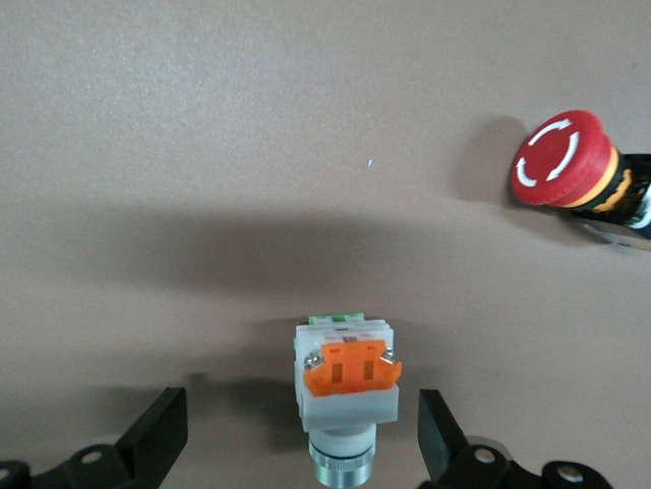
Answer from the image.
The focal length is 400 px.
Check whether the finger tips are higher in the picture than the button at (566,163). No
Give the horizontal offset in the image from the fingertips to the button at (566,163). Right: 9.6 centimetres
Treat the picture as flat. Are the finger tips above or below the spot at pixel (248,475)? Above
